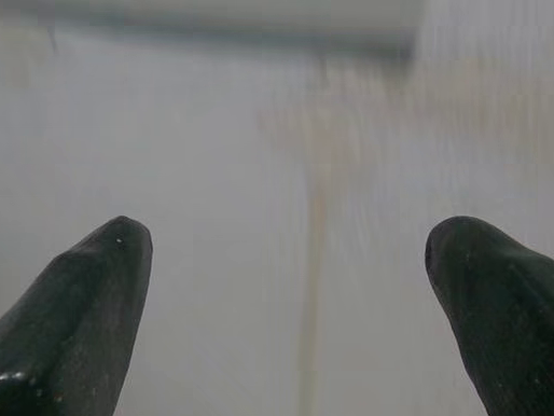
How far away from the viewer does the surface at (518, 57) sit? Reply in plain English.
The depth is 13.3 centimetres.
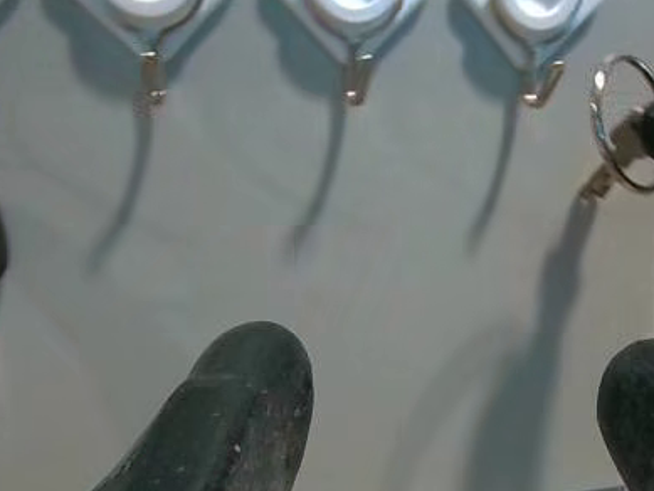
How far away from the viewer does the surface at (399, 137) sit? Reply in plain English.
The depth is 23.1 centimetres.
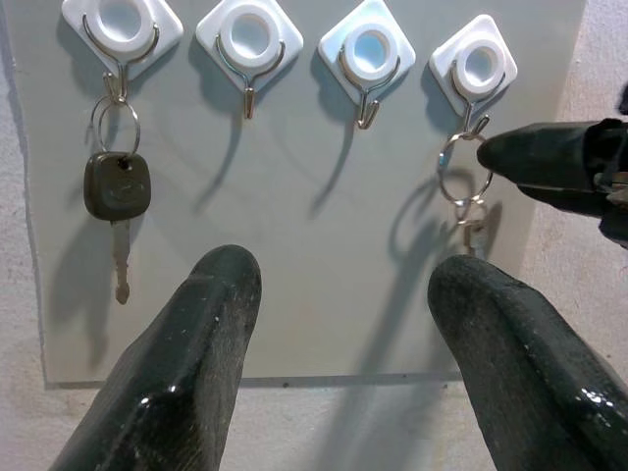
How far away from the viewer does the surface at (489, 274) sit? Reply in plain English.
The depth is 8.5 centimetres.
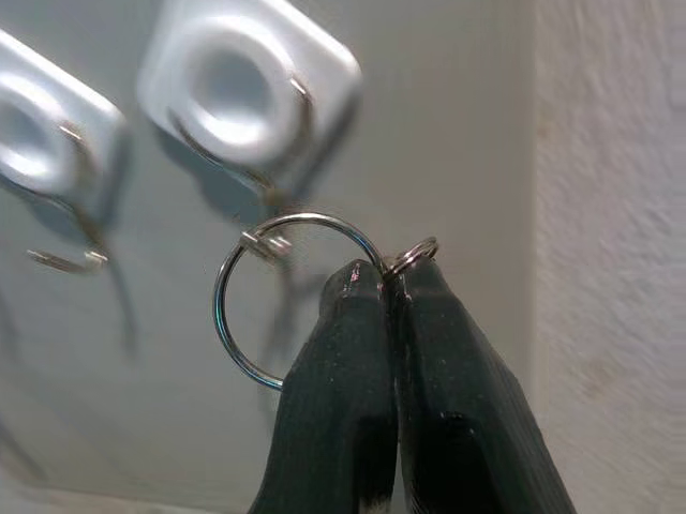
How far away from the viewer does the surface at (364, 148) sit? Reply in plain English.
The depth is 9.7 centimetres.
